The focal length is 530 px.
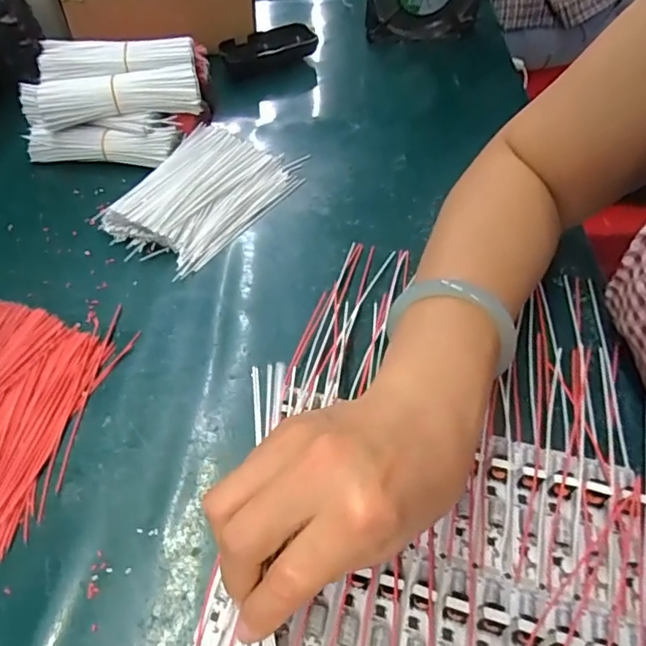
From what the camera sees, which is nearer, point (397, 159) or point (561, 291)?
point (561, 291)

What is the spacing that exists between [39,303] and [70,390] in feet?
0.291

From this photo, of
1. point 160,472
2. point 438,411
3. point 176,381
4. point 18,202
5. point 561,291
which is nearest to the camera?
point 438,411

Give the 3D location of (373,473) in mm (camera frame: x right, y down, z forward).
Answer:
(17, 58, 210)

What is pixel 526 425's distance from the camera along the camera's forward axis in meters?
0.328

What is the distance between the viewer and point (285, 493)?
211 millimetres

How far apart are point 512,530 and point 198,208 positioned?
1.034ft

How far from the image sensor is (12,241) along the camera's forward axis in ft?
1.349

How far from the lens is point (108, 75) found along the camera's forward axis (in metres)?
0.468

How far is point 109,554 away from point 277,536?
11.0 cm

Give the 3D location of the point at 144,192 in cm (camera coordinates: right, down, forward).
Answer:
(-15.0, -10.8, 42.2)

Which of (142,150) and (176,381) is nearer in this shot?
(176,381)

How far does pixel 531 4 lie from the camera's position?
1.023 metres

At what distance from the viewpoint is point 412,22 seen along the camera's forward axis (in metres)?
0.635

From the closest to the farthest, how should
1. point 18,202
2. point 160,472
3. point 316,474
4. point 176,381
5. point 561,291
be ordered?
point 316,474, point 160,472, point 176,381, point 561,291, point 18,202

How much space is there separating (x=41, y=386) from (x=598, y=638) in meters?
0.321

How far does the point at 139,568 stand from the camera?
0.860 feet

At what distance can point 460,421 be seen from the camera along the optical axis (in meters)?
0.262

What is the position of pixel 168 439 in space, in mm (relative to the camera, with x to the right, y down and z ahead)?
(-94, 71, 309)

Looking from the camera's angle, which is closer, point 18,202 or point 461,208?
point 461,208

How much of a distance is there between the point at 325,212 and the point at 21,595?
0.341 meters

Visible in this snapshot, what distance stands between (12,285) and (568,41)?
3.594 feet

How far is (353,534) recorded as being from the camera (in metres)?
0.200
